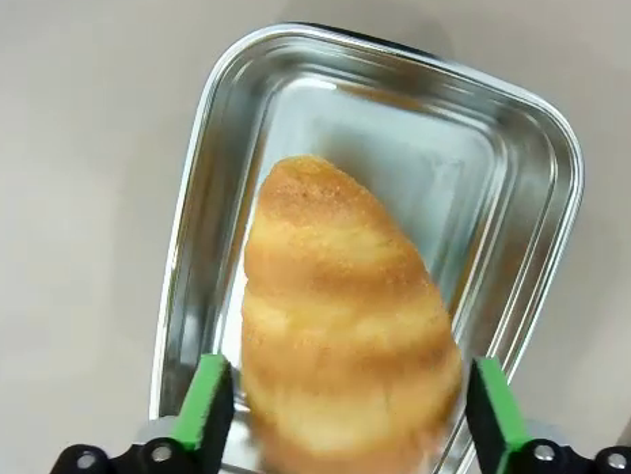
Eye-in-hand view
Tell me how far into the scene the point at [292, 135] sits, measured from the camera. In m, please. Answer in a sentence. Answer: Relative to the camera, the point at [292, 135] sits at a depth of 0.200 m.
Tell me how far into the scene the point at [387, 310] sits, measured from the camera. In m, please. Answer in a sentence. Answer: Relative to the camera, the point at [387, 310] sits at a depth of 0.116 m.
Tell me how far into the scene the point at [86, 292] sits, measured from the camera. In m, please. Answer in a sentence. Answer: Relative to the camera, the point at [86, 292] sits at a depth of 0.230 m.
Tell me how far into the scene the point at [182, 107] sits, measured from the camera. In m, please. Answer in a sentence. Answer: Relative to the camera, the point at [182, 107] sits at a depth of 0.202 m.
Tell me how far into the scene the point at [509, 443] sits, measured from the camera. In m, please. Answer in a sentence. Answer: Relative to the camera, the point at [509, 443] sits at a depth of 0.094 m.
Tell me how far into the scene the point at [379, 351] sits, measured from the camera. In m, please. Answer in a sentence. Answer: Relative to the camera, the point at [379, 351] sits at a depth of 0.115 m.
